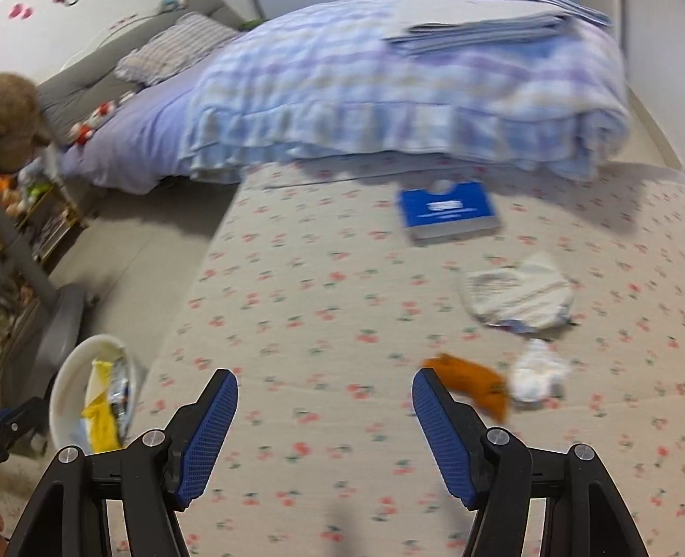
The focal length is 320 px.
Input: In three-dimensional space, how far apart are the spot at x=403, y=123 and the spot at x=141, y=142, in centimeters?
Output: 78.6
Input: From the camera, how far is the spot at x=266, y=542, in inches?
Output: 6.6
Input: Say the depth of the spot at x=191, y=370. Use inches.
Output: 10.7
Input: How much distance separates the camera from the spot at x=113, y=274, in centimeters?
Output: 94.1
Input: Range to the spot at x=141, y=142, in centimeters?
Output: 71.7
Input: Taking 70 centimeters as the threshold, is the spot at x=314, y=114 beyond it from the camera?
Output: no
